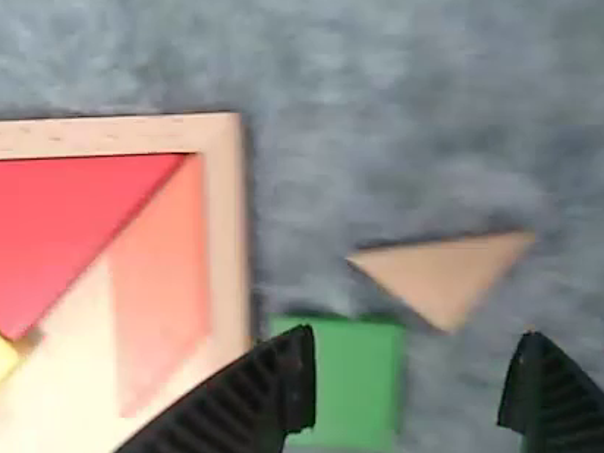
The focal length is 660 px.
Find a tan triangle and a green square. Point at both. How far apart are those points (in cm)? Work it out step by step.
Tan triangle: pixel (443, 273), depth ~ 17.5 cm
Green square: pixel (348, 381), depth ~ 17.8 cm
Difference in the image plane ~ 3.9 cm
Depth difference = 17.8 - 17.5 = 0.3 cm
Distance = sqrt(difference in the image plane**2 + depth difference**2) = sqrt(3.9**2 + 0.3**2) = 3.9 cm
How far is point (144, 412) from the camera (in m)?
0.19
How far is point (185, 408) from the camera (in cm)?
9.9
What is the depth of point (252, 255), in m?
0.18
